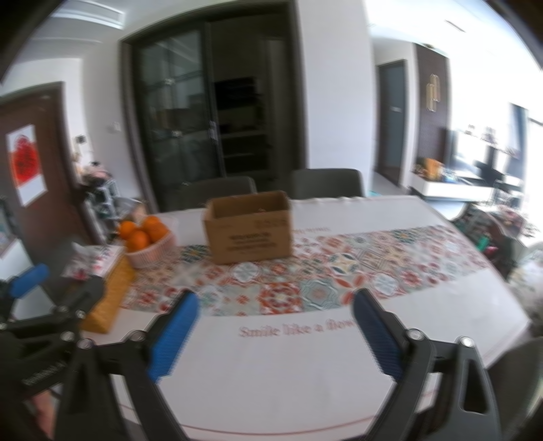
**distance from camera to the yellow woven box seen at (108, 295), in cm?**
About 41.4 centimetres.

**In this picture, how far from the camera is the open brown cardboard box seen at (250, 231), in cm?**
About 53.9 centimetres.

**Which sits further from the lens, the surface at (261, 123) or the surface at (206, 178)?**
The surface at (261, 123).

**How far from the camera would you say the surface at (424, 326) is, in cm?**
About 35.3 centimetres.

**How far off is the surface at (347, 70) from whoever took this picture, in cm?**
About 119.3 centimetres.

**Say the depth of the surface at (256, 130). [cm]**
About 320.8 centimetres.

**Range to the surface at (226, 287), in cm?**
About 52.0 centimetres.

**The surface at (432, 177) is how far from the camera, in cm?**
About 209.7 centimetres.

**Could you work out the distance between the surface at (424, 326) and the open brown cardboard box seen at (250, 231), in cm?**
About 49.6 centimetres.

